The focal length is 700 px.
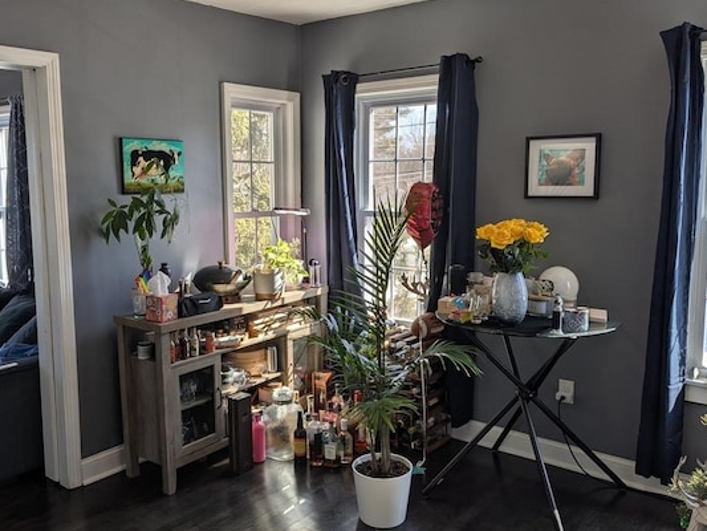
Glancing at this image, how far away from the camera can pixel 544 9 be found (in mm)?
3634

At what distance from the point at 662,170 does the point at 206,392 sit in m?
2.54

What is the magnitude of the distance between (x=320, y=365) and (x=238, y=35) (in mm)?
2106

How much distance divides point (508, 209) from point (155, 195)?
6.28 feet

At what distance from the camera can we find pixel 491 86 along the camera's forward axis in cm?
385

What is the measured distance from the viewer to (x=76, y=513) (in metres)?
3.26

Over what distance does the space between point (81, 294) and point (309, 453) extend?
147cm

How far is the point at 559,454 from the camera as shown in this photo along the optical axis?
12.4 feet

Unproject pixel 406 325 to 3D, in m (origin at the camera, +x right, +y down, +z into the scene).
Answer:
(0.33, 0.38, 4.42)

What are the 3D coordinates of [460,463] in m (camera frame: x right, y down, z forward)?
(0.59, 1.08, 3.82)

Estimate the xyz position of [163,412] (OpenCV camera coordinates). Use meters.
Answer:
(-0.94, 0.73, 3.44)

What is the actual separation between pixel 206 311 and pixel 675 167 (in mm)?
2353

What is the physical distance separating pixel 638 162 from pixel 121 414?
2.94 meters

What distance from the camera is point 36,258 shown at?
3465mm

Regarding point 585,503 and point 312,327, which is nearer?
point 585,503

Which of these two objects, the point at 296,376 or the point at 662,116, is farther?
the point at 296,376

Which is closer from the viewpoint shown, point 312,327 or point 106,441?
point 106,441

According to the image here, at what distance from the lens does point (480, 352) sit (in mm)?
3507

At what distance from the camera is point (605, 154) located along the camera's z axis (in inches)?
138

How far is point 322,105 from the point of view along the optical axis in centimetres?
458

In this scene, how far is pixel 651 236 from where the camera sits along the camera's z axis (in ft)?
11.2
